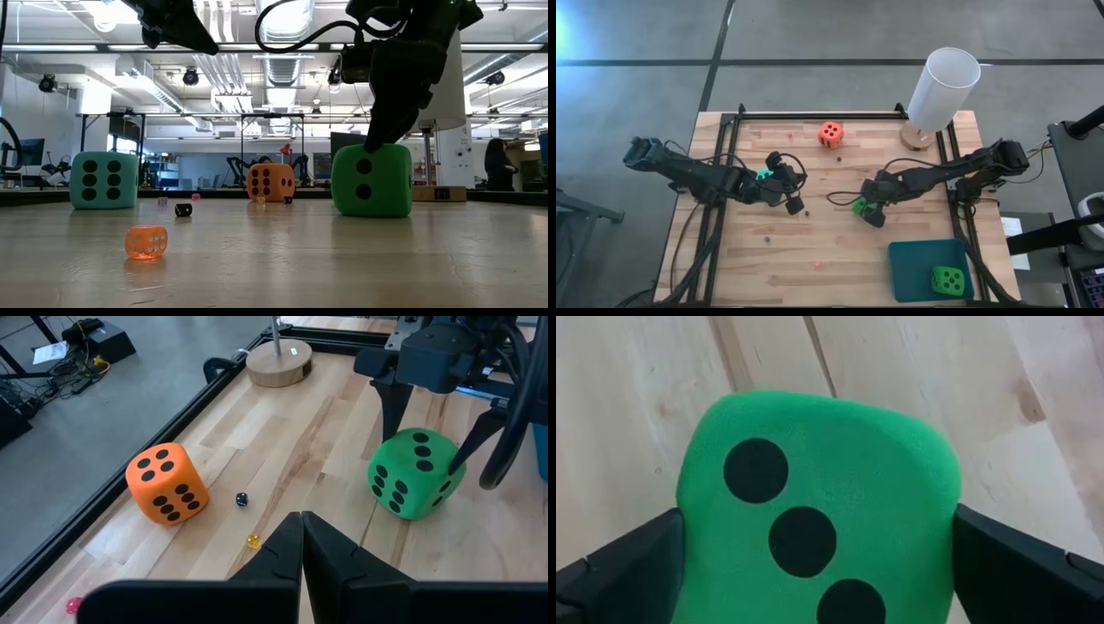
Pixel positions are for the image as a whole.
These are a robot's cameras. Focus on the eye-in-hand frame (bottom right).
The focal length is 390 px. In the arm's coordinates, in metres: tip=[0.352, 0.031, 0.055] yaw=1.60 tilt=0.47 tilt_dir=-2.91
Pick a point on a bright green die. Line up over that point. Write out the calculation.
Bright green die: pixel (818, 488)
Going straight down, the gripper lands at: (823, 528)
Error right in the picture ≈ -0.002 m
Error up in the picture ≈ 0.010 m
Picture right, in the arm's axes = (cos(yaw), sin(yaw)) = (cos(1.60), sin(1.60)) = (-0.029, 1.000)
Picture up, in the arm's axes = (-sin(yaw), cos(yaw)) = (-1.000, -0.029)
Move = error right × picture right + error up × picture up = -0.002 × (-0.029, 1.000) + 0.010 × (-1.000, -0.029) = (-0.010, -0.002) m
New position = tip + move = (0.352, 0.031) + (-0.010, -0.002) = (0.342, 0.029) m
Length of the move = √((-0.010)² + (-0.002)²) = 0.010 m
Lined up before the move (within 0.02 m)? 0.010 < 0.02, so yes
